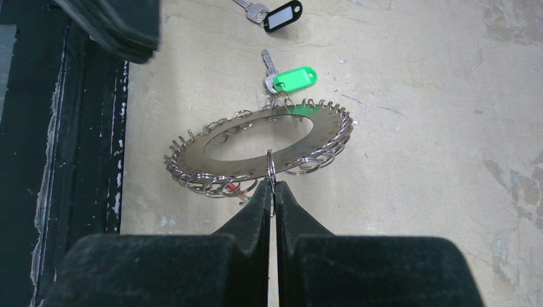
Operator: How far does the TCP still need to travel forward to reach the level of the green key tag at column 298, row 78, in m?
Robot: 0.158 m
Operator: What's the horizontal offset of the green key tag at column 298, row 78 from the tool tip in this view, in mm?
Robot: 24 mm to the right
